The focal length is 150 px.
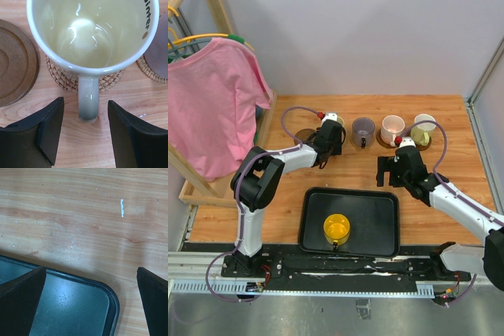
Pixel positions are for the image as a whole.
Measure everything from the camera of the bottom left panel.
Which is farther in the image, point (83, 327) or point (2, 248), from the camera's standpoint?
point (2, 248)

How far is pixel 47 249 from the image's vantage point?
0.251 m

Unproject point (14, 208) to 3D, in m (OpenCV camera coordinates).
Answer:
(-0.113, -0.071, 0.259)

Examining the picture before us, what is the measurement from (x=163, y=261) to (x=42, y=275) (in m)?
0.165

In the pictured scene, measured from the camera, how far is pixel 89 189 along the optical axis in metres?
0.229

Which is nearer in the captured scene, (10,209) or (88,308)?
(88,308)

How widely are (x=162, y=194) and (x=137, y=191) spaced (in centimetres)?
3.5

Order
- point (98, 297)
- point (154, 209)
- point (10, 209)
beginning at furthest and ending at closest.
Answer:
point (10, 209) → point (98, 297) → point (154, 209)

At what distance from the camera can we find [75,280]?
0.792 ft

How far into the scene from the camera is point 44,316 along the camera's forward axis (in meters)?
0.259

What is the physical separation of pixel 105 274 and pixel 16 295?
5.95 inches

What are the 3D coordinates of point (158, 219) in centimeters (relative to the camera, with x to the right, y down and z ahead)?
(10.6, -4.7, 20.9)

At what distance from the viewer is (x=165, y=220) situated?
20.7 cm

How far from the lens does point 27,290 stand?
0.380 feet

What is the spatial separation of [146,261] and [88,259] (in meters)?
0.086

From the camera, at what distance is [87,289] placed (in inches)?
9.39

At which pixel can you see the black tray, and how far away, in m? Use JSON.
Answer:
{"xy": [70, 307], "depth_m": 0.247}

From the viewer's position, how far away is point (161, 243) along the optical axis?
21.0cm
